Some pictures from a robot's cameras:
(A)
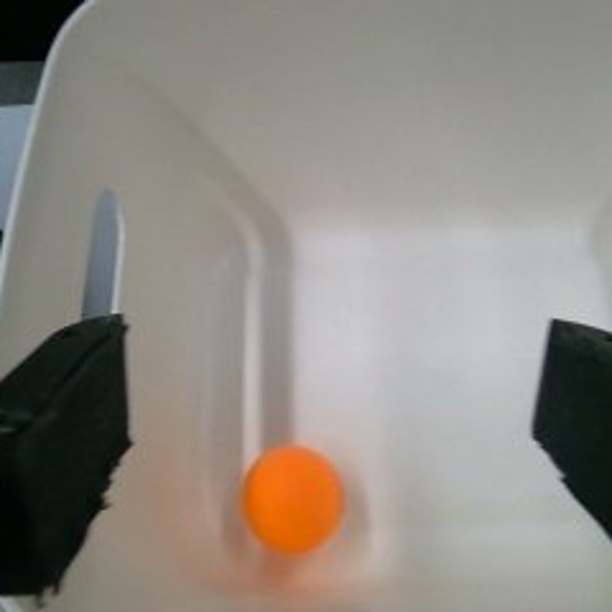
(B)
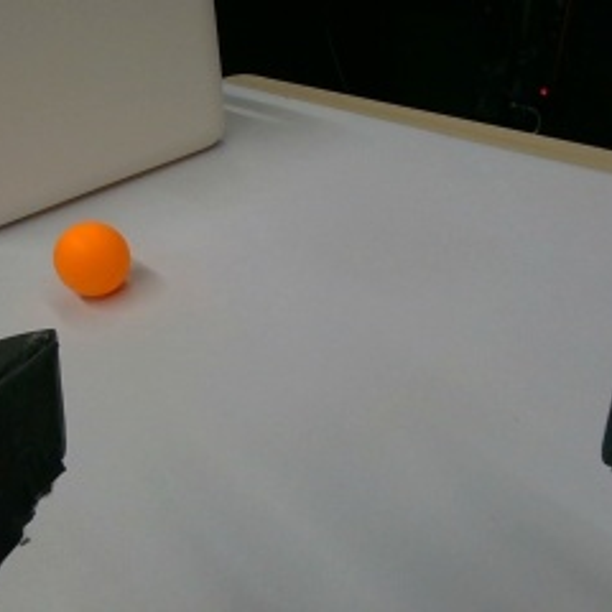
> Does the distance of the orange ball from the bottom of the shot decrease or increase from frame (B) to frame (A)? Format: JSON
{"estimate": "decrease"}
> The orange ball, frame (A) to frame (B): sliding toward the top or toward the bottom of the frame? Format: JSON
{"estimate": "toward the top"}
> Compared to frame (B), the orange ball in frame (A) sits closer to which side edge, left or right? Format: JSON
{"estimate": "right"}
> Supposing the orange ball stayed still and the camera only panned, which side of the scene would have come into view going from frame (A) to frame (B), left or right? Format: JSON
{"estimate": "right"}
